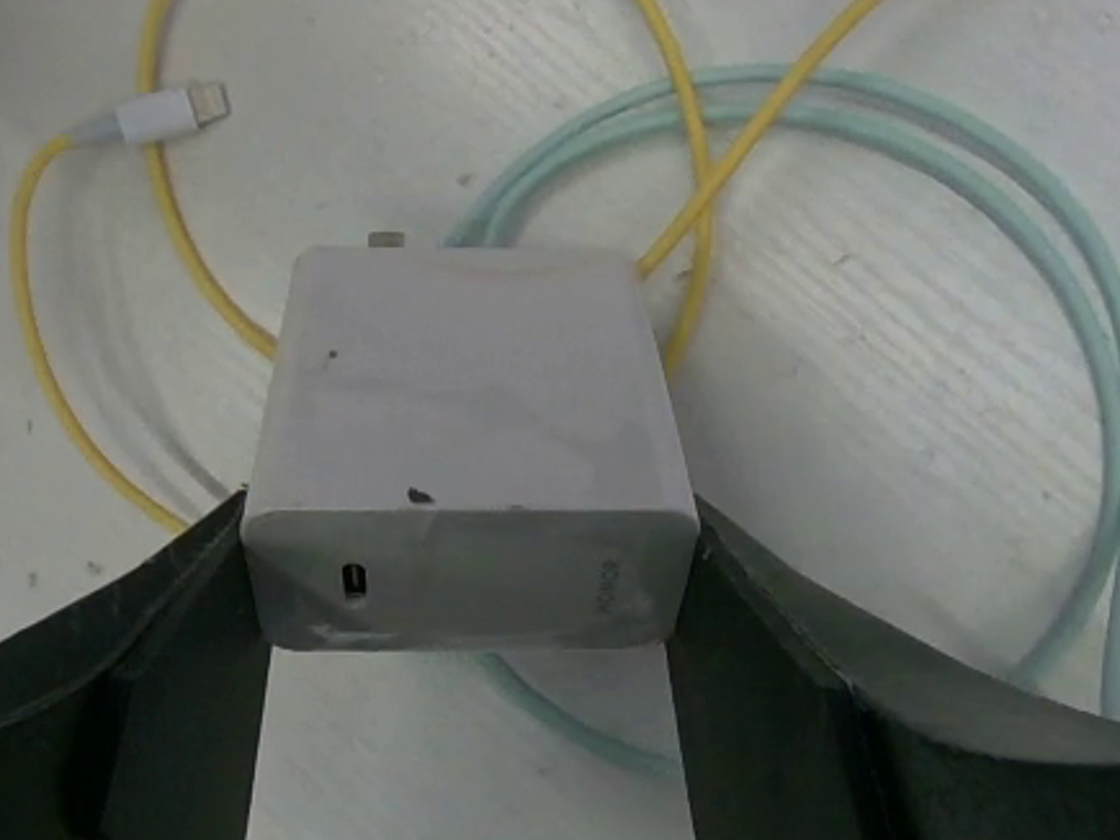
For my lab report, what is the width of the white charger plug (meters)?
The white charger plug: about 0.054 metres.
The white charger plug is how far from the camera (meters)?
0.124 metres from the camera.
